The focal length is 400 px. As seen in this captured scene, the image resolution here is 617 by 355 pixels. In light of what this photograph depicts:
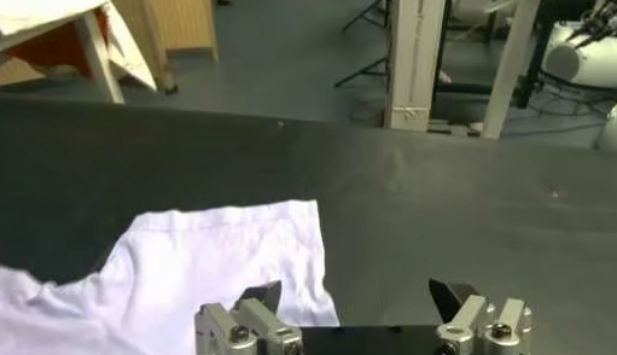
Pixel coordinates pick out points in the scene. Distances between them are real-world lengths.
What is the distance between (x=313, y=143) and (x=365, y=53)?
8.247 feet

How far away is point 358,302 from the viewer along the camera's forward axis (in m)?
0.27

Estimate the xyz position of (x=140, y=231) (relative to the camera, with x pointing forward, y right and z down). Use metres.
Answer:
(0.331, -0.135, 0.044)

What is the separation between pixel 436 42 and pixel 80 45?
3.128ft

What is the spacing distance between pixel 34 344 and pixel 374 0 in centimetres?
373.3

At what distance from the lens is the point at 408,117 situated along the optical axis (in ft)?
3.88

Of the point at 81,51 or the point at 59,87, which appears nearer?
the point at 81,51

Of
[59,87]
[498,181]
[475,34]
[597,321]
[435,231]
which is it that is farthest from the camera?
[475,34]

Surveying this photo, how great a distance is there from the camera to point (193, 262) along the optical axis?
30.3 centimetres

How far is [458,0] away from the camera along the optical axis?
10.289 feet

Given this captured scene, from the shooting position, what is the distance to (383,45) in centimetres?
288.9

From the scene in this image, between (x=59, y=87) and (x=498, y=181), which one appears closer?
(x=498, y=181)

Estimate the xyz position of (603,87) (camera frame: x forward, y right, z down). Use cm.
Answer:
(219.8, 171.3, -52.5)

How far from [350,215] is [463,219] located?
9.5cm

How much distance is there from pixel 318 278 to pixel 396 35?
96.0 cm

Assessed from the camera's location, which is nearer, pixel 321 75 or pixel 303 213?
pixel 303 213

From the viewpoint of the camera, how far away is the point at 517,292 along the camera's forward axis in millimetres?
268

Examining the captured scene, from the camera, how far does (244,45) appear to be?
292.7cm

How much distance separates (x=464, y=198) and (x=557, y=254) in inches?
3.43

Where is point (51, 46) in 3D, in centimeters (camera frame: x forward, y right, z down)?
(115.7, -70.5, -35.8)

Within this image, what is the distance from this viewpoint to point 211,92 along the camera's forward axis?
236.7 cm

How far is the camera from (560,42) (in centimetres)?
217.2

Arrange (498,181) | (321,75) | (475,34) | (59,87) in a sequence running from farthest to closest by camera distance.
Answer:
(475,34), (321,75), (59,87), (498,181)
